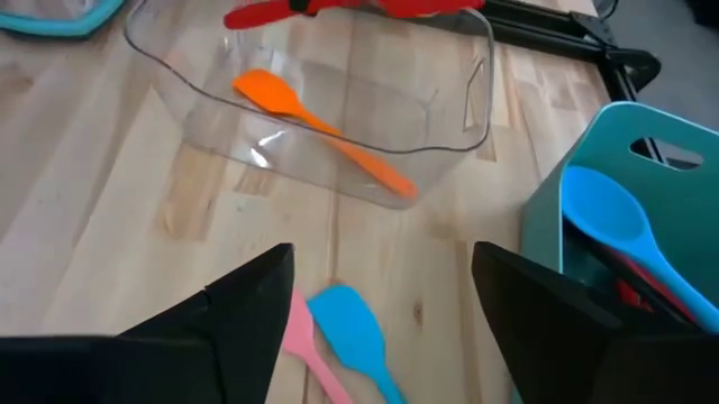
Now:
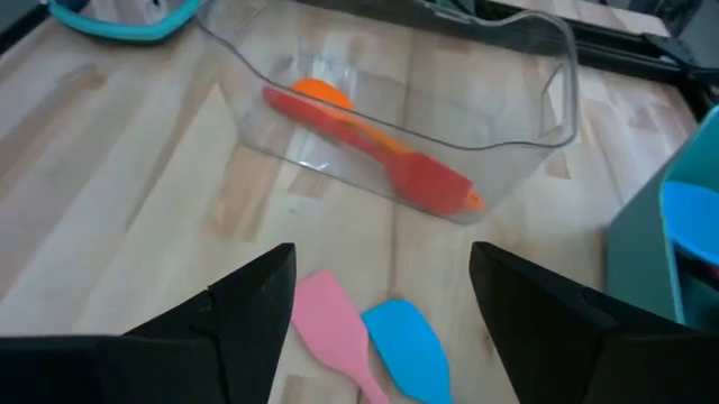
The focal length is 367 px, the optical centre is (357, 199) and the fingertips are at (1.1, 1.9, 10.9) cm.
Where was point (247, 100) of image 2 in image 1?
[187, 102]
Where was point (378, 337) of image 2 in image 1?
[322, 320]
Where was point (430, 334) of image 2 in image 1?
[369, 314]
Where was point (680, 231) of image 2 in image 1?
[575, 213]
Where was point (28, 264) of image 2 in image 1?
out of view
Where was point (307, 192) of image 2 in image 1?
[253, 190]
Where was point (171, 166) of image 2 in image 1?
[116, 168]
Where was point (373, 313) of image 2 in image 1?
[318, 299]
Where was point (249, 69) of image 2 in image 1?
[184, 83]
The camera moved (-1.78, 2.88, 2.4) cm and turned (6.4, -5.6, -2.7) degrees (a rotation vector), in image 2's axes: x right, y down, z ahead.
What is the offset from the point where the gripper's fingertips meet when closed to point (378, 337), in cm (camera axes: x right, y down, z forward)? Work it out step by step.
In image 1: (322, 320)
Lens distortion: small
With the camera's turn undone = (322, 320) rotated by (-6.4, 5.6, 2.7) degrees = (350, 366)
Disparity in y = 366 - 337 = 29 px
Pixels from centre = 366 - 199 = 167 px
Depth = (focal length × move down - pixels from centre × move ahead) / disparity = (367 × 2.88 - 167 × 2.4) / 29 = (1056.96 - 400.8) / 29 = 656.16 / 29 = 22.6 cm
Right of the camera = (x - centre x) × depth / focal length = (378 - 357) × 22.6 / 367 = 1.3 cm
Down from the camera = (y - centre y) × depth / focal length = (337 - 199) × 22.6 / 367 = 8.5 cm
From the fingertips = (right, down, depth) - fingertips = (1.3, 8.5, 22.6) - (1.1, 1.9, 10.9) = (0.2, 6.6, 11.7) cm
Between the fingers? no
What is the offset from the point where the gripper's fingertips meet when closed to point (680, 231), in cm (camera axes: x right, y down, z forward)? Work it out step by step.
In image 1: (575, 213)
Lens distortion: small
With the camera's turn undone = (575, 213) rotated by (-6.4, 5.6, 2.7) degrees = (628, 269)
Disparity in x = 628 - 680 = -52 px
Pixels from centre = 628 - 357 = 271 px
Depth = (focal length × move right - pixels from centre × move ahead) / disparity = (367 × (-1.78) - 271 × 2.4) / (-52) = (-653.26 - 650.4) / (-52) = -1303.66 / (-52) = 25.1 cm
Right of the camera ≈ 22.4 cm
Down from the camera ≈ 2.2 cm
From the fingertips = (right, down, depth) - fingertips = (22.4, 2.2, 25.1) - (1.1, 1.9, 10.9) = (21.3, 0.3, 14.2) cm
Between the fingers? no
